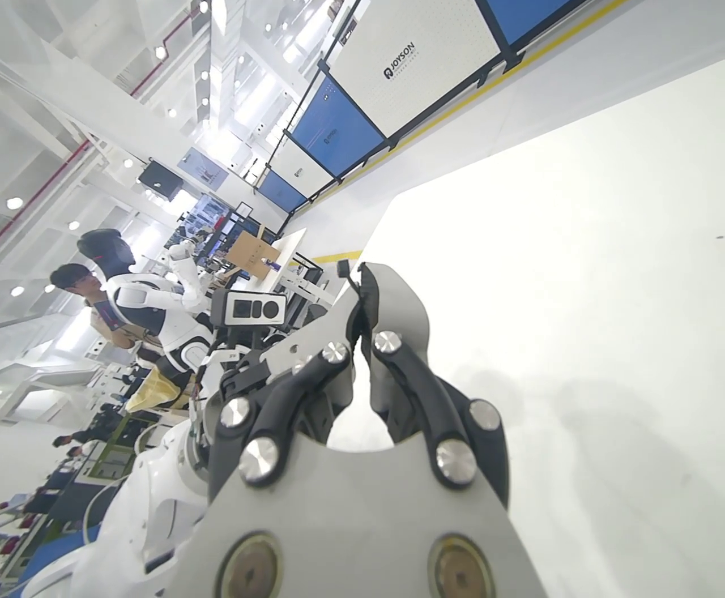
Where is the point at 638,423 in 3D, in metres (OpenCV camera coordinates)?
(0.188, 0.104, 0.184)

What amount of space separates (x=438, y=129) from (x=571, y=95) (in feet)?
4.344

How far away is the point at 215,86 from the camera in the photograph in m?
4.503

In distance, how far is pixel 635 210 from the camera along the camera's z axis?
0.253m

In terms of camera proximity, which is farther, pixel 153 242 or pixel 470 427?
pixel 153 242

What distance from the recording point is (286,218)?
545.2 cm

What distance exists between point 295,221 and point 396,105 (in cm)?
343.5

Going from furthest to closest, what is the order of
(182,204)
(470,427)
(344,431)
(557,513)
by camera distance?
(182,204) > (344,431) > (557,513) > (470,427)

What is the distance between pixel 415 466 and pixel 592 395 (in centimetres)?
22.9

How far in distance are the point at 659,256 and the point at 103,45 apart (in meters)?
5.257

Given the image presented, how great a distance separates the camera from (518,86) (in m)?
1.934

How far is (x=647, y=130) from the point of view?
283 millimetres

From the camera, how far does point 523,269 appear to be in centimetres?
31.2

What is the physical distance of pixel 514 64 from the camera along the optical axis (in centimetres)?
218.1

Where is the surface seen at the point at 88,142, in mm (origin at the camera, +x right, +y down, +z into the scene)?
(-3837, -1815, 3297)

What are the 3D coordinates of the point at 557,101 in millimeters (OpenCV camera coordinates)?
(1097, -1107, 1559)

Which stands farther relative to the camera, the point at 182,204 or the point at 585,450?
the point at 182,204

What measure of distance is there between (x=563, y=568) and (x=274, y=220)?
219.73 inches

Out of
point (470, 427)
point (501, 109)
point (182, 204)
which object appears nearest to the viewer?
point (470, 427)

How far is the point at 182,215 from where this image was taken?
4313 millimetres

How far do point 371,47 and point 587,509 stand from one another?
11.216 ft

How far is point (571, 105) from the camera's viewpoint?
1.463m
